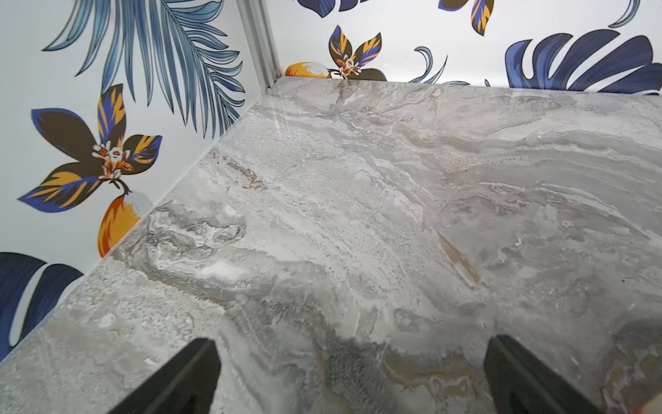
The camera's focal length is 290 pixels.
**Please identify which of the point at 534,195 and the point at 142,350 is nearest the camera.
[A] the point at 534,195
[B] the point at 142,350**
B

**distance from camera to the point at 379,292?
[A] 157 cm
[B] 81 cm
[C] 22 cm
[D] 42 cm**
C

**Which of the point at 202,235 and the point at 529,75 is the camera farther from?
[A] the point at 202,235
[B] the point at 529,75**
B

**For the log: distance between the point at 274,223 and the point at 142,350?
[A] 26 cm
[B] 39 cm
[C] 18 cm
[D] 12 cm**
D

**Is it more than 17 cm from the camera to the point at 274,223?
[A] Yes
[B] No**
A

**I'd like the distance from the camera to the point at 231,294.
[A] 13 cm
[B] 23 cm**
B

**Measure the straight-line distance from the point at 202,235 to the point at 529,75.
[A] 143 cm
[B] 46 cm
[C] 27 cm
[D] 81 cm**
B

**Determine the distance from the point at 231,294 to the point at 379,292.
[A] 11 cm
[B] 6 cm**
A

